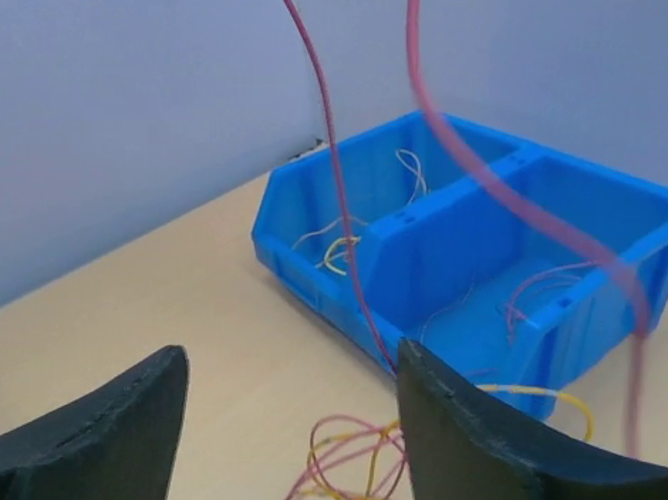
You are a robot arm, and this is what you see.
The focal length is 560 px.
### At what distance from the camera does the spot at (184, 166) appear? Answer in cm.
75 cm.

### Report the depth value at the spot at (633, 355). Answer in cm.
46 cm.

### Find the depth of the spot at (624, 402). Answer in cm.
42 cm.

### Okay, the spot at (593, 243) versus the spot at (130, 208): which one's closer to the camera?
The spot at (593, 243).

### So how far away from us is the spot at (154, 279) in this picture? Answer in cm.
60 cm.

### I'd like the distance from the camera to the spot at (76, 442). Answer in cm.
8 cm.

